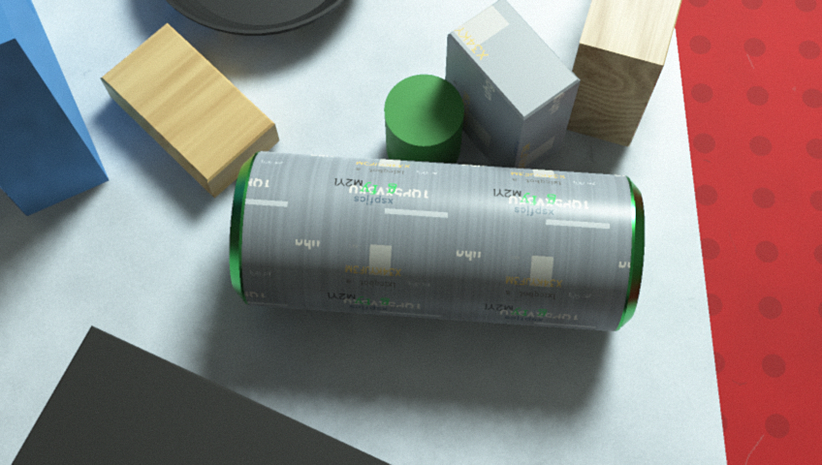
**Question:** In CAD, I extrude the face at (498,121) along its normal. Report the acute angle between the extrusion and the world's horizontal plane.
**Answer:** About 0°.

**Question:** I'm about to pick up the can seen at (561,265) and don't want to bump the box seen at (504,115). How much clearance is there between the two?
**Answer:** About 0.007 metres.

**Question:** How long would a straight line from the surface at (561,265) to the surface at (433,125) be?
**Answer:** About 0.073 metres.

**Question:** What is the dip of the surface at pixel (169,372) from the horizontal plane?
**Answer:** About 0°.

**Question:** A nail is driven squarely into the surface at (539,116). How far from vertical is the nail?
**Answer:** About 90°.

